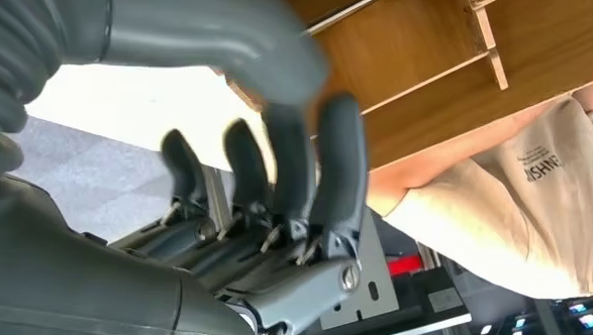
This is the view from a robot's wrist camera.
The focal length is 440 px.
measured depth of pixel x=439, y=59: 0.19 m
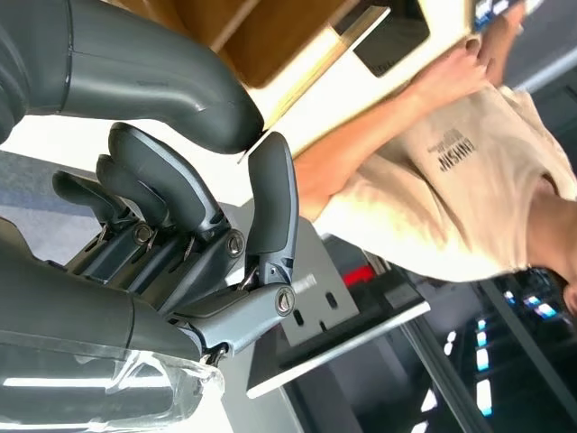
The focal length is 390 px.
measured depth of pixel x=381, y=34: 0.44 m
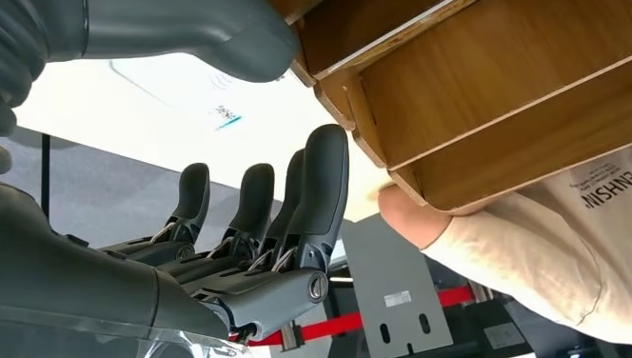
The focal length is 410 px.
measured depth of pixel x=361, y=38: 0.13 m
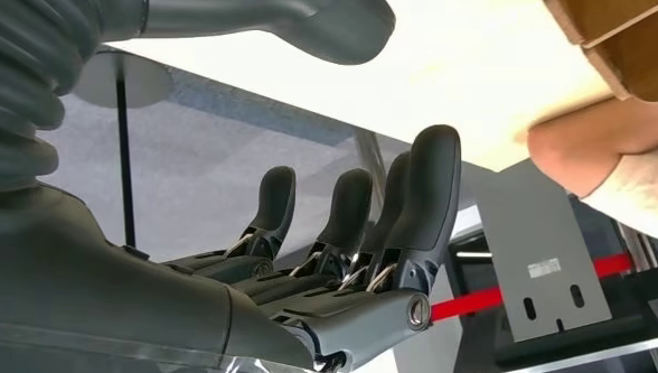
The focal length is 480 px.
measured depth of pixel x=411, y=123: 0.44 m
